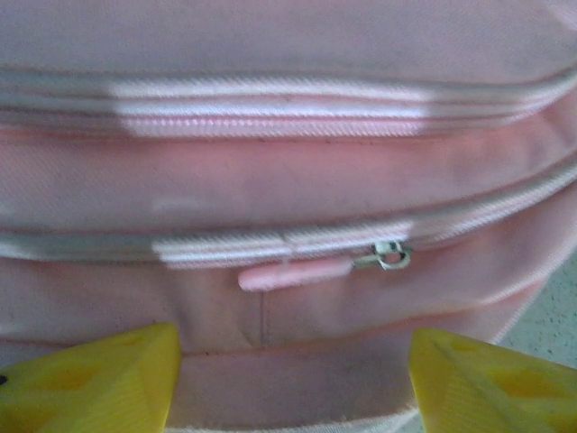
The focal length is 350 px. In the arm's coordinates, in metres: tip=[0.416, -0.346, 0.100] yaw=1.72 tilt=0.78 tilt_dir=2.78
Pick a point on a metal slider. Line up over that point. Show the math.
Metal slider: at (392, 255)
Spot straight below the gripper: (284, 341)
Gap right in the picture ≈ 0.028 m
Gap up in the picture ≈ 0.024 m
Picture right, in the arm's axes = (cos(yaw), sin(yaw)) = (cos(1.72), sin(1.72)) = (-0.149, 0.989)
Picture up, in the arm's axes = (-sin(yaw), cos(yaw)) = (-0.989, -0.149)
Move = gap right × picture right + gap up × picture up = 0.028 × (-0.149, 0.989) + 0.024 × (-0.989, -0.149) = (-0.028, 0.024) m
New position = tip + move = (0.416, -0.346) + (-0.028, 0.024) = (0.388, -0.322) m
Length of the move = √((-0.028)² + 0.024²) = 0.037 m
Already lined up (within 0.02 m)? 0.037 ≥ 0.02, so no
